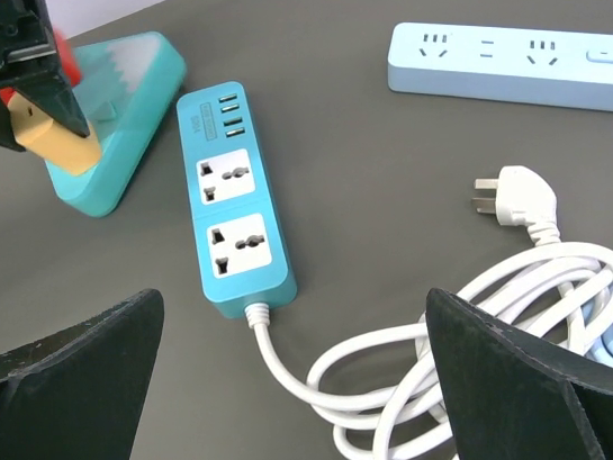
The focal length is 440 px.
Operator: Given the spot at pixel [379, 86] and the spot at pixel [150, 265], return the one closer to the camera.
A) the spot at pixel [379, 86]
B) the spot at pixel [150, 265]
Robot: B)
Operator: Given the spot at pixel [280, 306] and the spot at pixel [62, 454], return the one closer to the camera.
A) the spot at pixel [62, 454]
B) the spot at pixel [280, 306]
Robot: A)
Operator: How far is the spot at pixel [81, 241] from where the picture was taken?
A) 140 mm
B) 302 mm
Robot: B)
Operator: Q: distance between the spot at pixel [379, 86] and the spot at pixel [150, 265]?
A) 353 mm
B) 208 mm
Robot: B)
Operator: Give the depth of the spot at pixel [102, 307] relative to the camera.
A) 1346 mm
B) 795 mm
C) 470 mm
D) 277 mm
Robot: D)
Operator: What distance separates the spot at pixel [399, 109] from the camera?
A) 2085 mm
B) 318 mm
C) 1114 mm
D) 595 mm
Robot: B)
